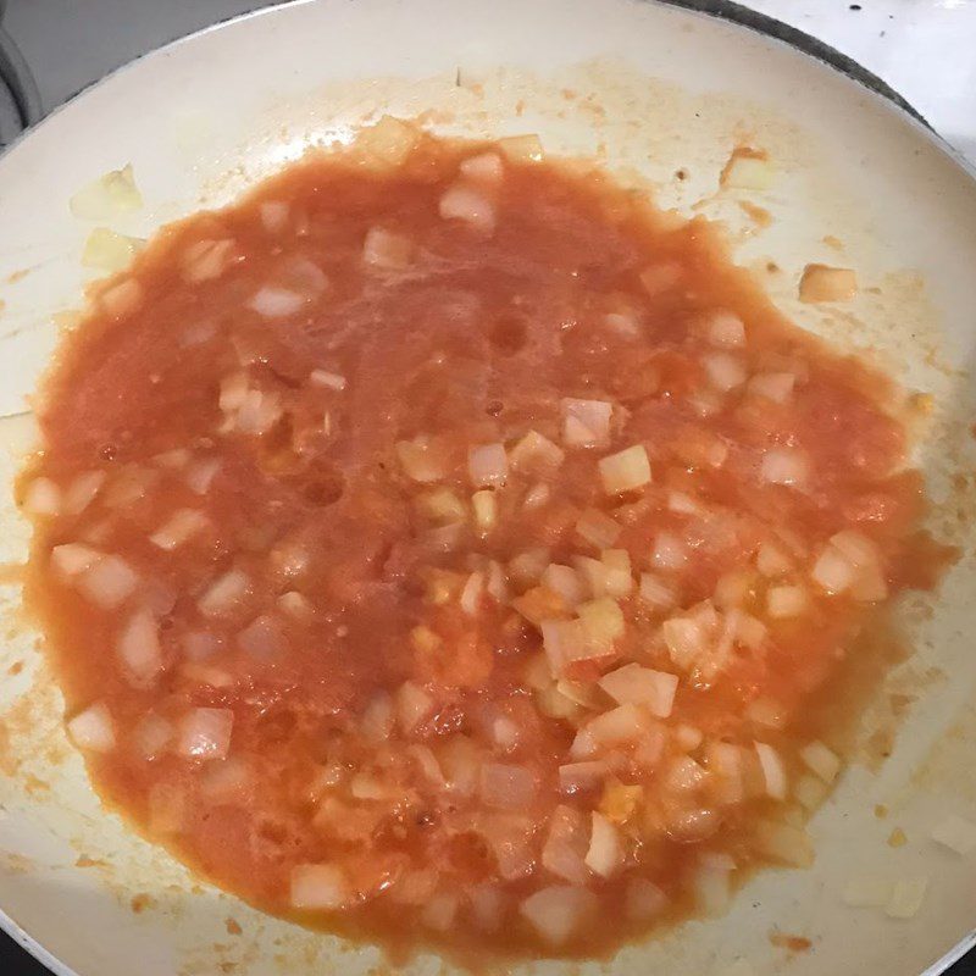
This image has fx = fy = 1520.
which farther the surface at (208, 686) or the surface at (875, 56):
the surface at (875, 56)
distant one of the diced onion at pixel (558, 911), the surface at (580, 255):
the surface at (580, 255)
depth reading for the onion piece at pixel (566, 846):
0.309 metres
Euclidean the surface at (875, 56)–the diced onion at pixel (558, 911):
0.240 metres
dist the onion piece at pixel (566, 846) to the surface at (580, 255):
0.149 metres
line length the surface at (208, 686) to the surface at (737, 425):
0.134 metres
the surface at (737, 425) distance from lens:
0.353 metres
